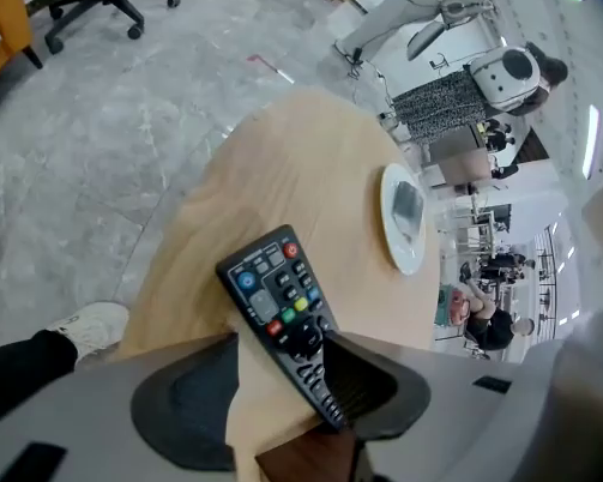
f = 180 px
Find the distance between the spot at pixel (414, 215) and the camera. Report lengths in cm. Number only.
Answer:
22.1
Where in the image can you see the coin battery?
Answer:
Coin battery not found.
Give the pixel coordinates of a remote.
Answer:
(282, 296)
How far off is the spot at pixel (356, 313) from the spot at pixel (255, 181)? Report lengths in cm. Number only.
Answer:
15.0
